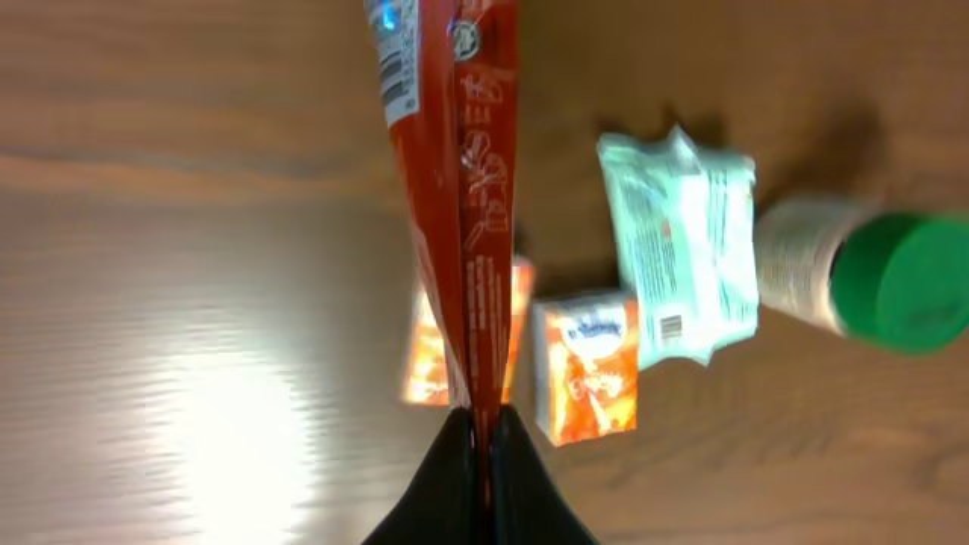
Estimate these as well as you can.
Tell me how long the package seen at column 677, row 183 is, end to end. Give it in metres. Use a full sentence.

From one end to the other, the package seen at column 677, row 183 is roughly 0.127 m.

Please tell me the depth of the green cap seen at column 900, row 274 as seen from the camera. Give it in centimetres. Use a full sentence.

The distance from the camera to the green cap seen at column 900, row 274 is 21.5 cm.

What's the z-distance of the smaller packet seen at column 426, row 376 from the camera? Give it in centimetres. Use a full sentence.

The range from the camera to the smaller packet seen at column 426, row 376 is 23.9 cm.

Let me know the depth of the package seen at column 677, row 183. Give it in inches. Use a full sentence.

The z-distance from the camera to the package seen at column 677, row 183 is 9.4 in.

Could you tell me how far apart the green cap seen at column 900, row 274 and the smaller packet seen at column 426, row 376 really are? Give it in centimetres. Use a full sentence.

Measured in 3D, the distance from the green cap seen at column 900, row 274 to the smaller packet seen at column 426, row 376 is 21.9 cm.

